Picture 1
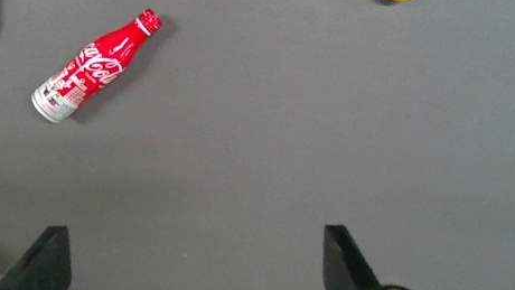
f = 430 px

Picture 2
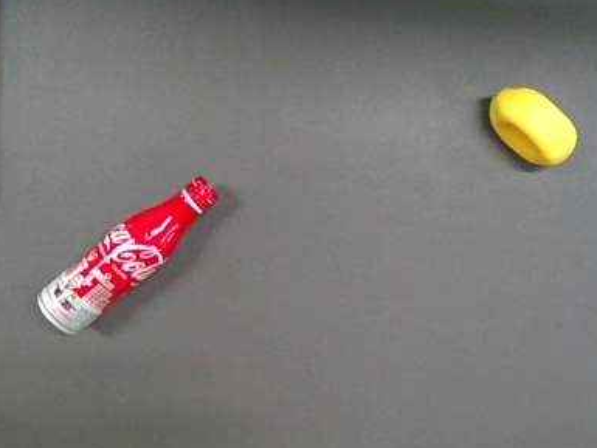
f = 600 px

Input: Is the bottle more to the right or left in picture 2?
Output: left
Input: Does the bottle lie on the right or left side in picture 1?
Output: left
